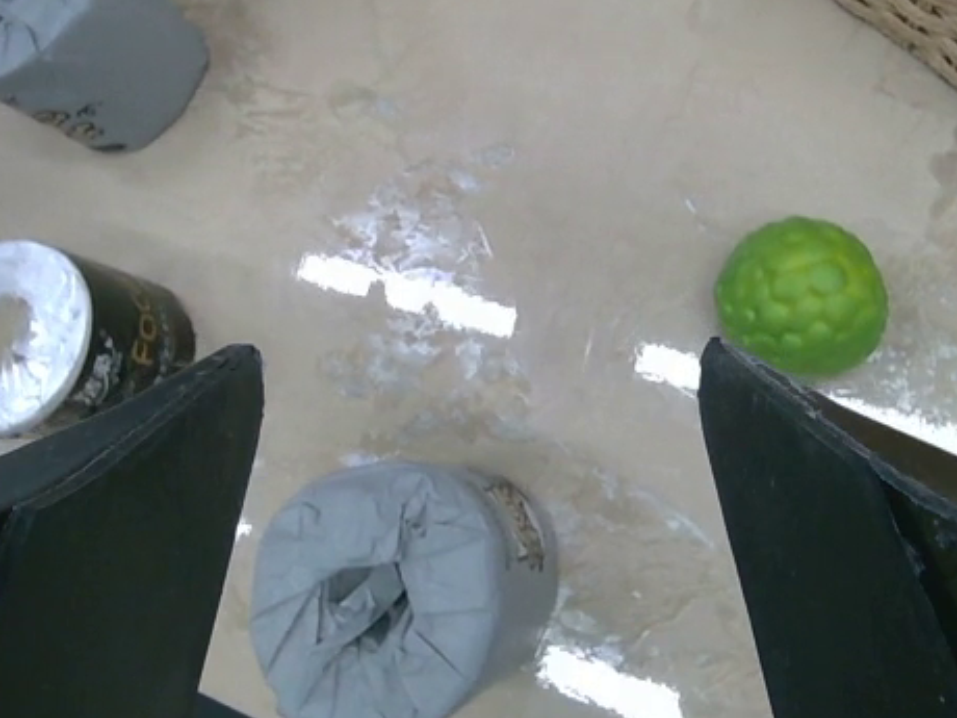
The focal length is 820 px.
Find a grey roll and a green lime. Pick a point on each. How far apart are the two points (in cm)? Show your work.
Grey roll: at (400, 598), depth ≈ 32.2 cm
Green lime: at (802, 294), depth ≈ 34.8 cm
Gap across the image ≈ 20.6 cm
Depth gap = 34.8 - 32.2 = 2.6 cm
Straight-line distance = √(gap across the image² + depth gap²) = √(20.6² + 2.6²) = 20.8 cm
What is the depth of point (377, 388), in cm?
45.6
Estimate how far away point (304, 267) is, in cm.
48.8
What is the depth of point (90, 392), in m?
0.408
